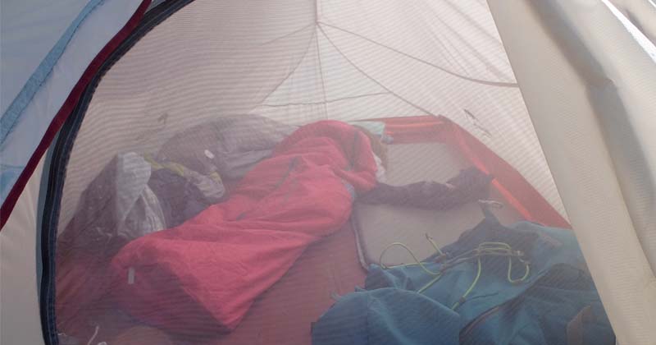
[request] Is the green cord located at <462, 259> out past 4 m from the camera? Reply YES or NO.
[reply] NO
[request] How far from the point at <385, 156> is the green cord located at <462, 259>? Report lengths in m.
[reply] 0.38 m
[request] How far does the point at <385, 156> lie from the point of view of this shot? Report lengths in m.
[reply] 2.53 m
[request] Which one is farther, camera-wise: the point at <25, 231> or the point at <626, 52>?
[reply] the point at <25, 231>
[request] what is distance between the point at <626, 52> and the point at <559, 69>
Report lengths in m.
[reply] 0.15 m
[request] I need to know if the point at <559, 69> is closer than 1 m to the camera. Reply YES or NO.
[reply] NO
